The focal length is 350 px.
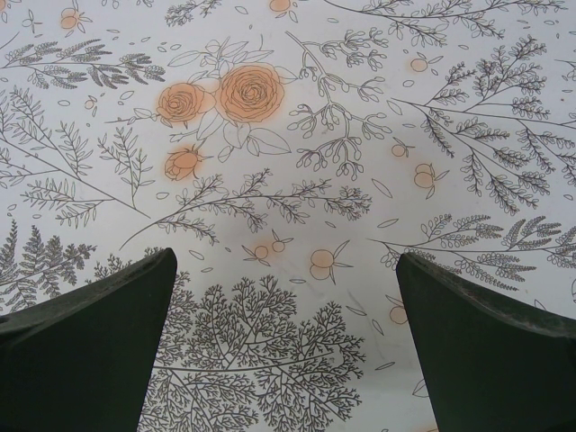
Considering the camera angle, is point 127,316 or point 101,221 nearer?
point 127,316

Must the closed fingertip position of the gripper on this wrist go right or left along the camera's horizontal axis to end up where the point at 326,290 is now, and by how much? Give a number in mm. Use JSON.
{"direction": "right", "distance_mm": 19}

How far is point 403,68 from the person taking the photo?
0.200m

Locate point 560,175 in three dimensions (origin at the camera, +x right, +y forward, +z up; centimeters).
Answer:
(13.6, 17.6, 1.9)

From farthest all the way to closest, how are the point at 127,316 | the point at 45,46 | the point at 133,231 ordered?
the point at 45,46, the point at 133,231, the point at 127,316

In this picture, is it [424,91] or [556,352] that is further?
[424,91]

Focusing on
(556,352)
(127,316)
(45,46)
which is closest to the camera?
(556,352)

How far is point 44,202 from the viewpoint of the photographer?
19.6 centimetres

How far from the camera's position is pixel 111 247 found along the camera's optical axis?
18.5 centimetres

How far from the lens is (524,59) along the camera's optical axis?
195 mm

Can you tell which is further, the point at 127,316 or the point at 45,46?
the point at 45,46

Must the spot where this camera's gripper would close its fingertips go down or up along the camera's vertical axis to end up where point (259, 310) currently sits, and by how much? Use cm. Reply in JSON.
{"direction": "down", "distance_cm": 2.7}

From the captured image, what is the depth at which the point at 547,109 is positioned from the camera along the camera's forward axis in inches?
7.32

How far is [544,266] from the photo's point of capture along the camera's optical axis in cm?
16.4

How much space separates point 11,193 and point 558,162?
0.295 meters

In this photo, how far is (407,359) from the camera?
0.158 metres

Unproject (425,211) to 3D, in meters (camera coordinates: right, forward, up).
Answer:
(0.068, 0.176, 0.002)

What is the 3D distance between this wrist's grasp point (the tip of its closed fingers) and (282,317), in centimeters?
3.5

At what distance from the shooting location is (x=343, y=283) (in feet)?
0.557

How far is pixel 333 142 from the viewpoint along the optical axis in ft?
0.626

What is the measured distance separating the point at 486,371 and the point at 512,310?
0.016 metres

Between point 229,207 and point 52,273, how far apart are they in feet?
0.324

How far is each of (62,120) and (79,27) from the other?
6.8 cm

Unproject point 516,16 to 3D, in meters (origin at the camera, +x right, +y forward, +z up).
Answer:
(0.131, 0.204, 0.115)

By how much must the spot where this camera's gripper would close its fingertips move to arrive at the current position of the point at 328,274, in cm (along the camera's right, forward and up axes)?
(2.1, 2.3, -1.0)

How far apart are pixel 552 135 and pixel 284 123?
140 millimetres
